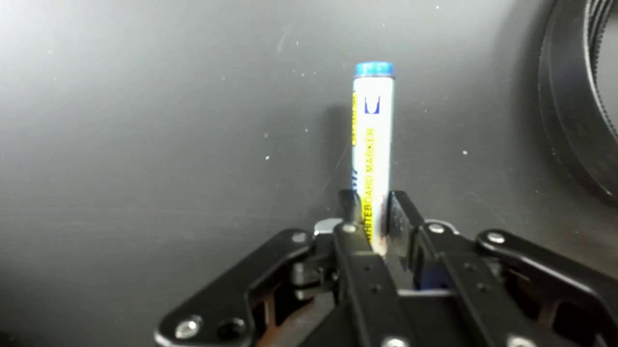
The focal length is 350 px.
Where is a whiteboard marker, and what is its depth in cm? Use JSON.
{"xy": [372, 126], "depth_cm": 15.9}
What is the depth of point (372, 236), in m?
0.171
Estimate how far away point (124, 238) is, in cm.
21.3
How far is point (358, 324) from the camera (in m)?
0.077
